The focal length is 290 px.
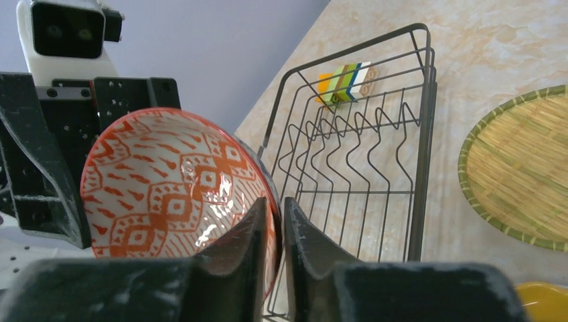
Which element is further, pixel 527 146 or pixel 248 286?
pixel 527 146

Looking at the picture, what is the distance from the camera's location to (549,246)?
0.260 m

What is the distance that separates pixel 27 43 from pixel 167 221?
0.155 metres

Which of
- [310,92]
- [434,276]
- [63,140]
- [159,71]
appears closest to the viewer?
[434,276]

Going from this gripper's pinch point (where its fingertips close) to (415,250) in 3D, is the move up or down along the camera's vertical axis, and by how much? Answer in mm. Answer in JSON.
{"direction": "down", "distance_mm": 56}

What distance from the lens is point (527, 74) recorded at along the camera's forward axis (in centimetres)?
35.7

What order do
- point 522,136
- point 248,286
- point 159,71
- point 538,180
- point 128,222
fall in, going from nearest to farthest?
point 248,286, point 128,222, point 538,180, point 522,136, point 159,71

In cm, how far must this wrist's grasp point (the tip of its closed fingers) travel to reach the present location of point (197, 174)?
4.8

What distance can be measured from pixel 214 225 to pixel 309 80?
1.800 ft

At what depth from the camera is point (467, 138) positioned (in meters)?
0.348

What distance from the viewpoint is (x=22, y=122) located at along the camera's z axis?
156 mm

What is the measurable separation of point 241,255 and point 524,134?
0.376 m

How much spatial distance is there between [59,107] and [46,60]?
0.039 m

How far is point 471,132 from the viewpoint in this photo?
0.348m

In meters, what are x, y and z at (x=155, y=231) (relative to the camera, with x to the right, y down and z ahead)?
(-0.073, 0.039, 0.164)

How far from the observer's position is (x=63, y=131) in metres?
0.183

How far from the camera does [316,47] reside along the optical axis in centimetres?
69.7

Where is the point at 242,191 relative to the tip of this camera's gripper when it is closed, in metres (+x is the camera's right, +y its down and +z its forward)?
(-0.018, -0.005, 0.007)

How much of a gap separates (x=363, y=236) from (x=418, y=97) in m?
0.230

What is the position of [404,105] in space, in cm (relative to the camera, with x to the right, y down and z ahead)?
(18.9, -9.0, 45.5)

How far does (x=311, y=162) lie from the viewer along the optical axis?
0.521m

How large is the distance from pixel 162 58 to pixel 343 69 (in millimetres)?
420

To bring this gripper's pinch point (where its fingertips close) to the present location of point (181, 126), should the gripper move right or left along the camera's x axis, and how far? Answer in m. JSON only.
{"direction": "left", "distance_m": 0.048}

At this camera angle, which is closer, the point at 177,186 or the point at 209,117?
the point at 177,186

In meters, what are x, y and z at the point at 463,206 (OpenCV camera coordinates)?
(0.213, 0.051, 0.342)

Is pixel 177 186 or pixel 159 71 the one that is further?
pixel 159 71

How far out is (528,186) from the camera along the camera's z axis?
0.985 feet
